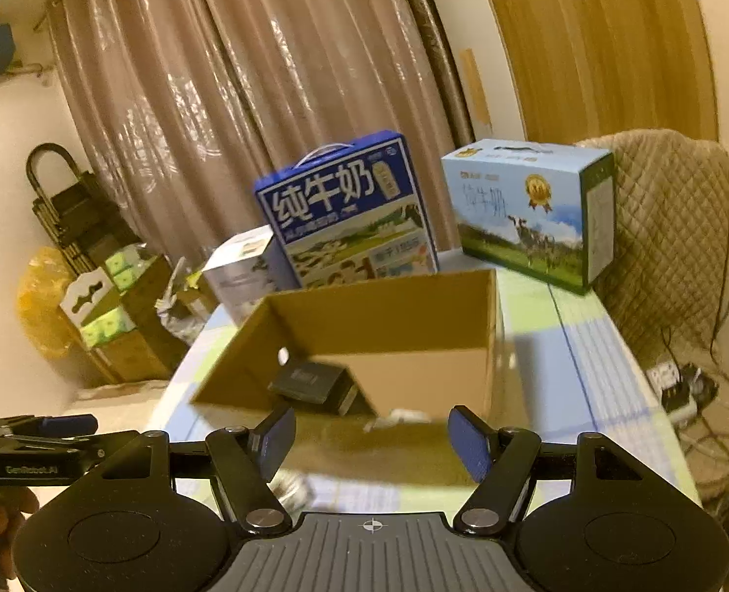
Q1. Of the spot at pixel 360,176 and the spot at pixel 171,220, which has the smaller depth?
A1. The spot at pixel 360,176

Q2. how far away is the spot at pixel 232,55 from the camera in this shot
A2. ~119.8 cm

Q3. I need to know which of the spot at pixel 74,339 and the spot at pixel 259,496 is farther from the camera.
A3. The spot at pixel 74,339

